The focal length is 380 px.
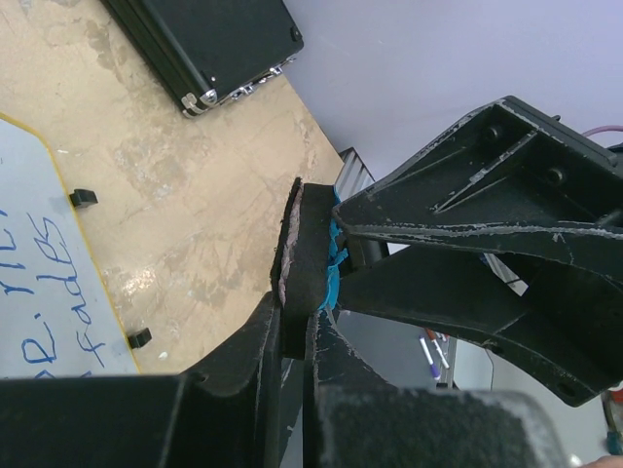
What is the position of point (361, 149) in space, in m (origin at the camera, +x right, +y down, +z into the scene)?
(0.095, -0.190, 0.825)

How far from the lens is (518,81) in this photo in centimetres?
62.4

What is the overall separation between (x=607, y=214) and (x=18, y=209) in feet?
1.112

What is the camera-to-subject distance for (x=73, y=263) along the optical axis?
1.040 feet

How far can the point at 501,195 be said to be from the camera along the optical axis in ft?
0.472

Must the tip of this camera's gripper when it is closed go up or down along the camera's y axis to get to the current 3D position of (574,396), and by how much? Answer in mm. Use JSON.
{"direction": "down", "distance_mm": 45}

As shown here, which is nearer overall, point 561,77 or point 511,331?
point 511,331

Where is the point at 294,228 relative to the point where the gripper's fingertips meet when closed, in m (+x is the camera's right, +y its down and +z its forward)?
(-0.001, -0.028, 0.000)

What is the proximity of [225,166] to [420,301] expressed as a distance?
0.438 m

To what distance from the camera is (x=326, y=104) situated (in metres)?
0.771

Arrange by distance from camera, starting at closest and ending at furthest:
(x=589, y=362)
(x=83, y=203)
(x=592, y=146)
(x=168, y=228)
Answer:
(x=592, y=146)
(x=589, y=362)
(x=83, y=203)
(x=168, y=228)

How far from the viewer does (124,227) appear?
16.27 inches

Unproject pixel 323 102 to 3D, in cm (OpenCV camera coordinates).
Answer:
(1.2, -27.2, 77.0)

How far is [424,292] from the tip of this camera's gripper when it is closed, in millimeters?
59

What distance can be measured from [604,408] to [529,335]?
2586 millimetres

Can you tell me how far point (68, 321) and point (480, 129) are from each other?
296 mm

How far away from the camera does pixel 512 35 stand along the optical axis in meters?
0.581

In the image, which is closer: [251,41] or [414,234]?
[414,234]

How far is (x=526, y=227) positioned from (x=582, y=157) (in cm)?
3.4

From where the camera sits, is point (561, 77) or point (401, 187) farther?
point (561, 77)

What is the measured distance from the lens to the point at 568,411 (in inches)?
83.04

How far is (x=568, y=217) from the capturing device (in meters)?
0.137

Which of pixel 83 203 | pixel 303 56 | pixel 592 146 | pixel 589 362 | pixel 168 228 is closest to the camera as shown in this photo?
pixel 592 146

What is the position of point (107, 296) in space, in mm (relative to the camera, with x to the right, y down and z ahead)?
(-204, 58, 365)

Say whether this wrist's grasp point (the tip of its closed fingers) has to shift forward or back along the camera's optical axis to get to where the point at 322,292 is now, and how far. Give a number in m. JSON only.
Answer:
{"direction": "back", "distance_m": 0.018}

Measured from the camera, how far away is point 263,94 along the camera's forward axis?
645mm

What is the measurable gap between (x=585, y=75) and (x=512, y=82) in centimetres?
10.1
